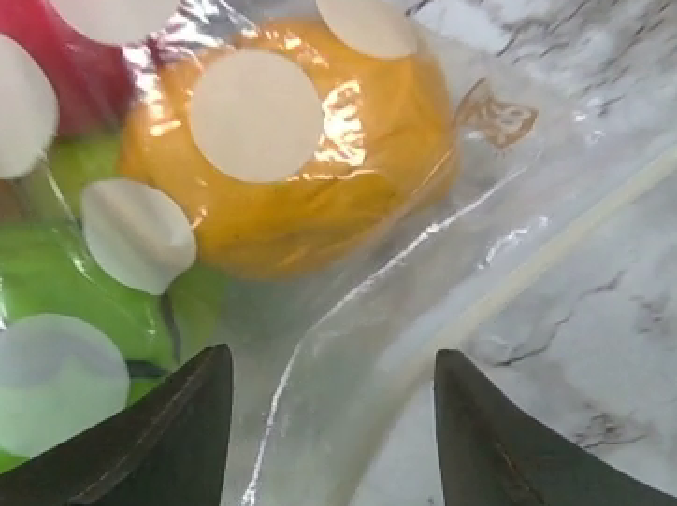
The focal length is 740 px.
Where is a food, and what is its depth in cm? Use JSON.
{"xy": [290, 140], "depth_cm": 16.3}
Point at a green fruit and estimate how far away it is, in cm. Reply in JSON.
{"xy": [45, 346], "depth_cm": 14.4}
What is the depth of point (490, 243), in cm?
25.4
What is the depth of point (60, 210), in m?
0.149
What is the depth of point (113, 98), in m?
0.154
